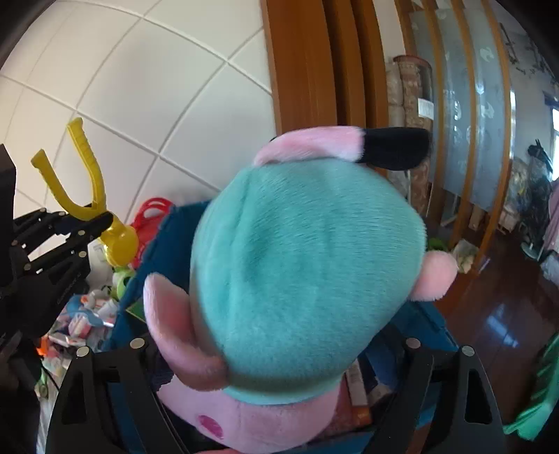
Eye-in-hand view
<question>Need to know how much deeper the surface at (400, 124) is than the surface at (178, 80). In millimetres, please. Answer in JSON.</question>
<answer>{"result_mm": 249}</answer>
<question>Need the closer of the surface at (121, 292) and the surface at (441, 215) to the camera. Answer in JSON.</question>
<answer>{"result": "surface at (121, 292)"}</answer>
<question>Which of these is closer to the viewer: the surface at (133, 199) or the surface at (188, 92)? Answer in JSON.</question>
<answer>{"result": "surface at (188, 92)"}</answer>
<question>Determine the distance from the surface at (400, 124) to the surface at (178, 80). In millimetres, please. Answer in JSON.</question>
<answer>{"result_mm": 960}</answer>
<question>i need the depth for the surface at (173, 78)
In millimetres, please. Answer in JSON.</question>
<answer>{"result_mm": 527}</answer>
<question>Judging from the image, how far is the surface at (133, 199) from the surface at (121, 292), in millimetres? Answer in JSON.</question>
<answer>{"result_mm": 346}</answer>
